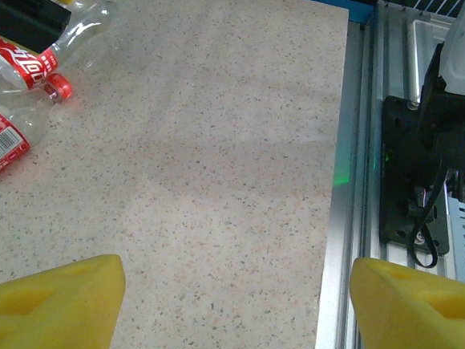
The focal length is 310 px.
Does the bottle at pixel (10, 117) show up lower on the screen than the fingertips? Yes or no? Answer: No
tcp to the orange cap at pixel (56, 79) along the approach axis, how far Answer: 28.8 cm
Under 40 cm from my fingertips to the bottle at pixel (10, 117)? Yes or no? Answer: Yes
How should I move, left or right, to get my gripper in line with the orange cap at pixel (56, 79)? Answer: Left
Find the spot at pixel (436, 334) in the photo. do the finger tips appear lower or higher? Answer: Higher
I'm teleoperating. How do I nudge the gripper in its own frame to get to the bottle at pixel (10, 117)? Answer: 22.2 cm to the left, 2.8 cm down and 21.6 cm forward
